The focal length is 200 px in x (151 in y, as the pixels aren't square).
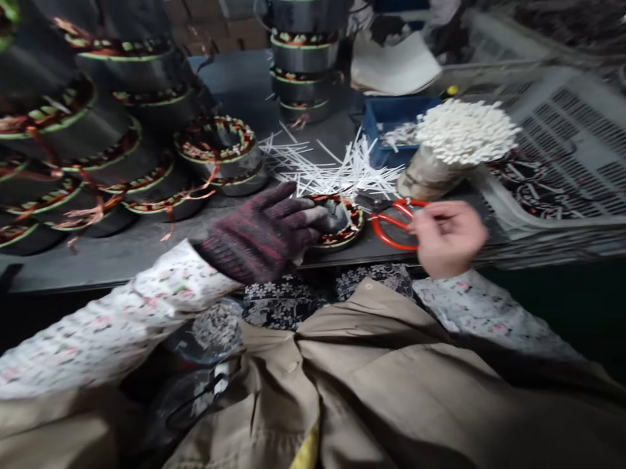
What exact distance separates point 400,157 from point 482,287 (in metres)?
0.308

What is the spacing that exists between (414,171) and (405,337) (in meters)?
0.331

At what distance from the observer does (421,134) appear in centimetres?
26.1

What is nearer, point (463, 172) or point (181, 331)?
point (463, 172)

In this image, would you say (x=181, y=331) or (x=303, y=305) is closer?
(x=303, y=305)

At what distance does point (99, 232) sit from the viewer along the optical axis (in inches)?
13.91

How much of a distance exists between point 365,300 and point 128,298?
38.0cm

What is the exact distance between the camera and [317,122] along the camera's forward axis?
489 mm

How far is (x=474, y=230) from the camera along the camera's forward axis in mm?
203

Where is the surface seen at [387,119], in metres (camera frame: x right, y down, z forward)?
(0.164, -0.337, 0.459)

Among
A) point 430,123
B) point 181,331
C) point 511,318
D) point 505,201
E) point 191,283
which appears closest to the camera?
point 191,283

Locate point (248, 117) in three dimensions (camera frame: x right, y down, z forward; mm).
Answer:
(-170, -407, 531)

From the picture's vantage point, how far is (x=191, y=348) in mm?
746

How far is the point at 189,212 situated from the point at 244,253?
0.253 meters

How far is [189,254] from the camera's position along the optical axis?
17.1cm

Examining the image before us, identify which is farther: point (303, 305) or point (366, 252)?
point (303, 305)

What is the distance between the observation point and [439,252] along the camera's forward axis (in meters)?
0.213

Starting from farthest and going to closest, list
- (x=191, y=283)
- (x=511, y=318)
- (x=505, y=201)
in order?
(x=505, y=201)
(x=511, y=318)
(x=191, y=283)

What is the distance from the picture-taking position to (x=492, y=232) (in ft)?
1.087

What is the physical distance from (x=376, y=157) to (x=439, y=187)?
0.133m

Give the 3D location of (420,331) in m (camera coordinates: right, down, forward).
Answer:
(0.171, 0.206, 0.329)

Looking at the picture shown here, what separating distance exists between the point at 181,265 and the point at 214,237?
0.144ft

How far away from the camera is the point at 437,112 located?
252mm
